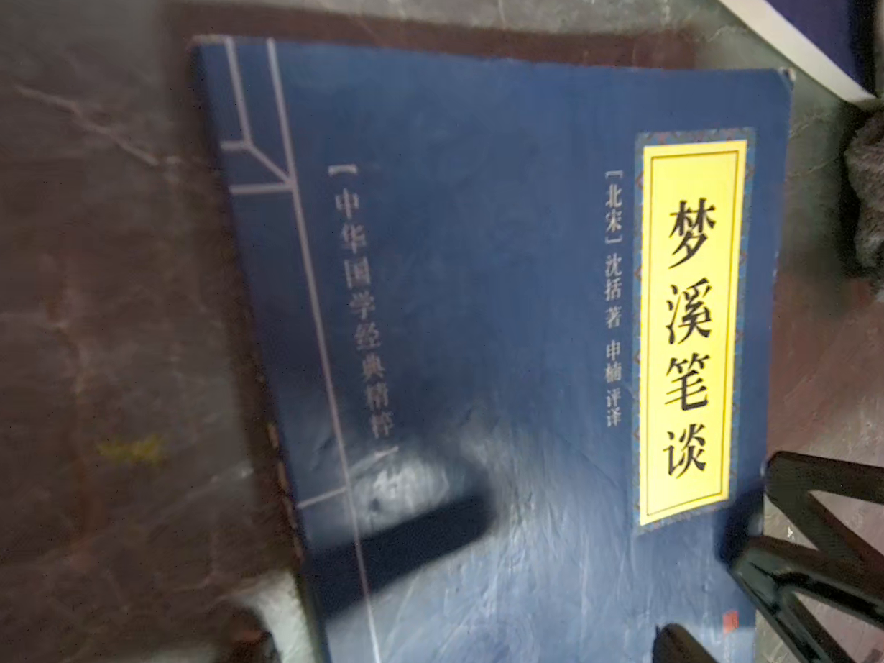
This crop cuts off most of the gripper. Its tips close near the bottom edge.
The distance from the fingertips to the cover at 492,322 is 2.4 in.
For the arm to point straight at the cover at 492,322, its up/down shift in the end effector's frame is 2.1 in up.
